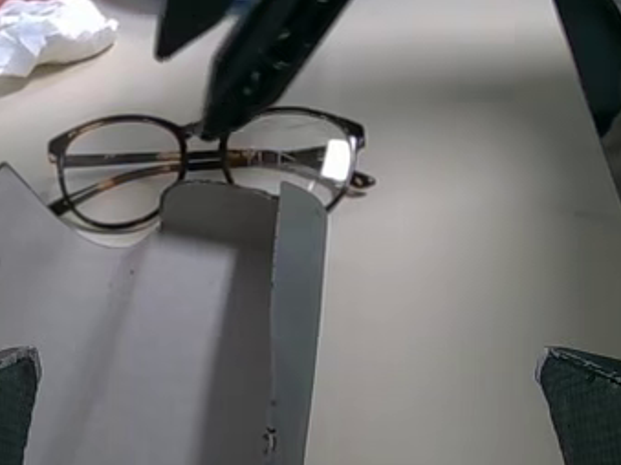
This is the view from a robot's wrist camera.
Give me the depth of pixel column 502, row 330. Round it.
Close to 24 centimeters.
What's the camera's distance to pixel column 427, row 363? Round it.
It's about 23 centimeters away.
Give the depth of pixel column 579, row 90 relative to the camera. Round it.
About 37 centimeters.
Need depth of pixel column 495, row 132 from the camera. Round it.
Maybe 34 centimeters.
Give me the difference in range between pixel column 88, row 266 and pixel column 0, row 398, the first being farther. Round it.
Just about 18 centimeters.
depth of pixel column 594, row 193
Round it.
Maybe 30 centimeters.
Kindly provide the distance between pixel column 579, row 90 and pixel column 88, row 266. Round it.
roughly 25 centimeters
How far is it from pixel column 0, row 398 over to pixel column 427, row 363? Round it.
My estimate is 16 centimeters.
